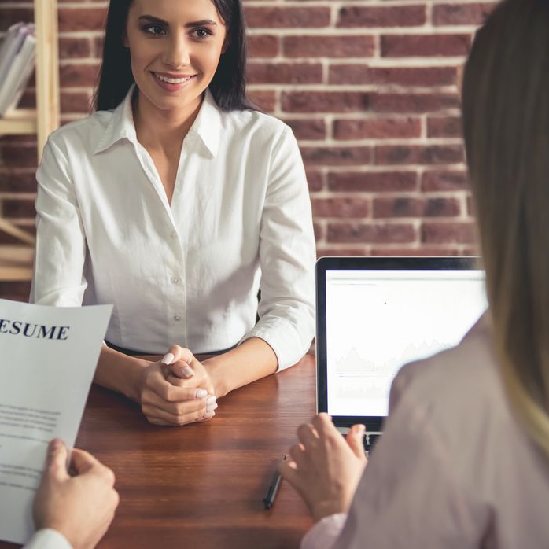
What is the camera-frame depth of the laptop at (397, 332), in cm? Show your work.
Edges: (368, 257), (368, 451)
True size across the view ≈ 25.9 cm
Size in the image = 451 − 257 = 194 px
Focal length ≈ 910 px
Depth = focal length × true size ÷ size in the image = 910 × 25.9 ÷ 194 = 121.5 cm
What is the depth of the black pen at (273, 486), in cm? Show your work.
Edges: (278, 470), (265, 509)
True size across the view ≈ 5.0 cm
Size in the image = √((278 − 265)² + (509 − 470)²) = 41 px
Depth = focal length × true size ÷ size in the image = 910 × 5.0 ÷ 41 = 111.0 cm
